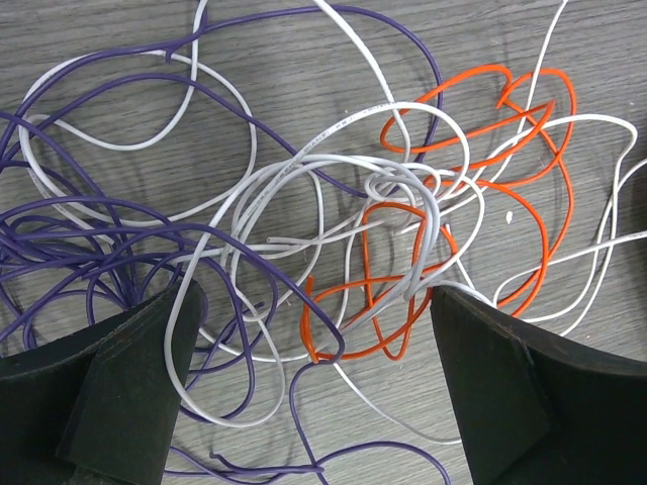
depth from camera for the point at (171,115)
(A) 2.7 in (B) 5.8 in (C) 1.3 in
B
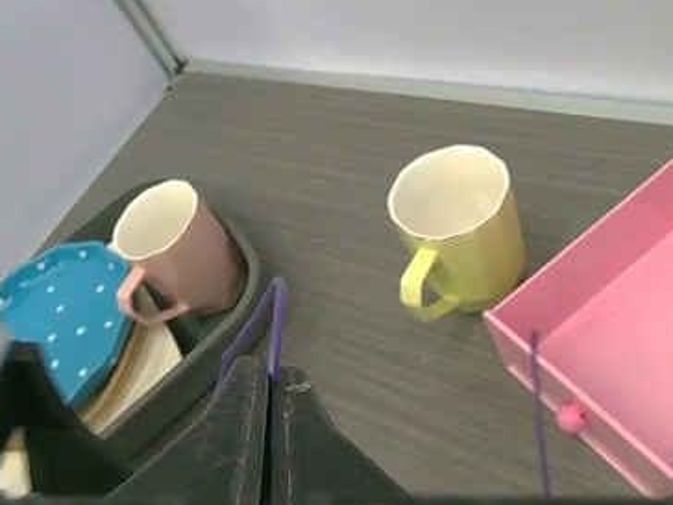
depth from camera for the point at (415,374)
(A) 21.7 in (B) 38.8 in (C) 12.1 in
A
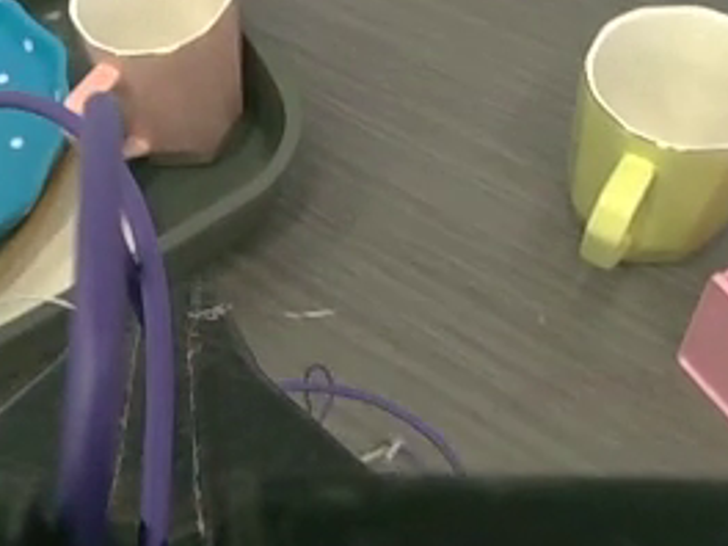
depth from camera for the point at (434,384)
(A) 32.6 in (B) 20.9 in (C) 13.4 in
B
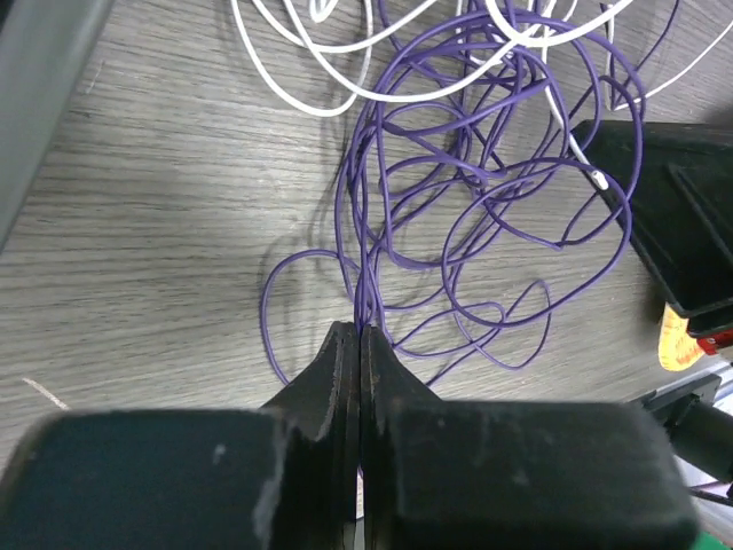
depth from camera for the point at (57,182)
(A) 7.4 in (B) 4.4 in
B
